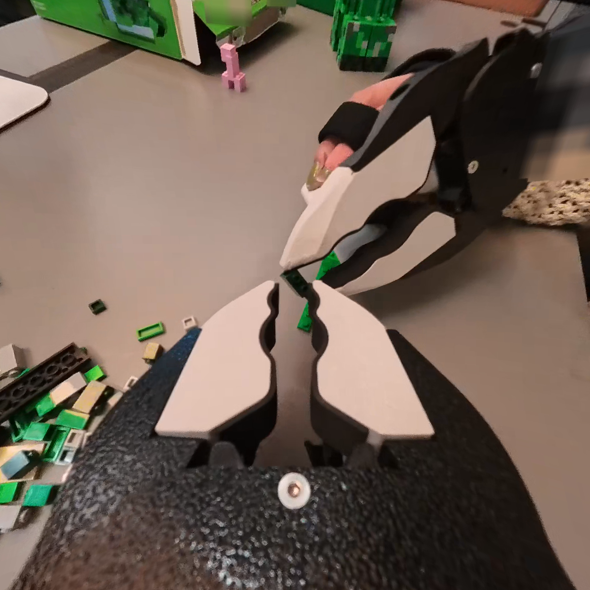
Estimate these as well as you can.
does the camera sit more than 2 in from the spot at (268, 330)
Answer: Yes
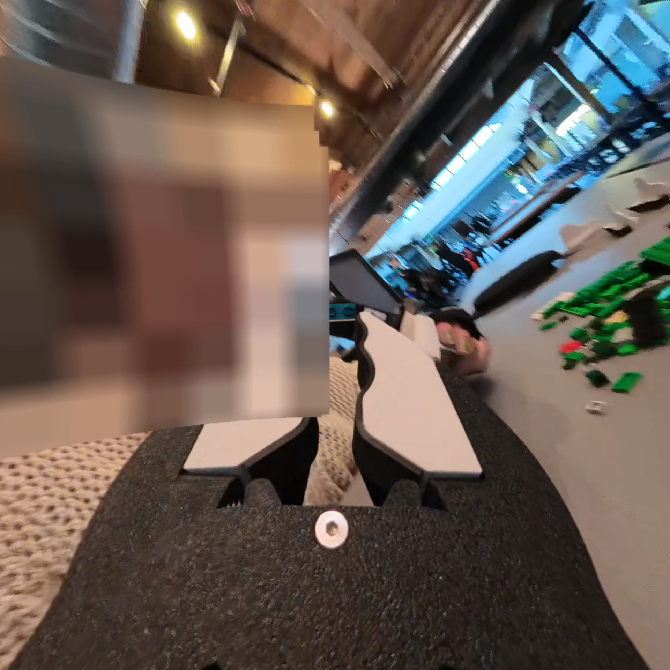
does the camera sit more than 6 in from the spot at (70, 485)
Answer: Yes
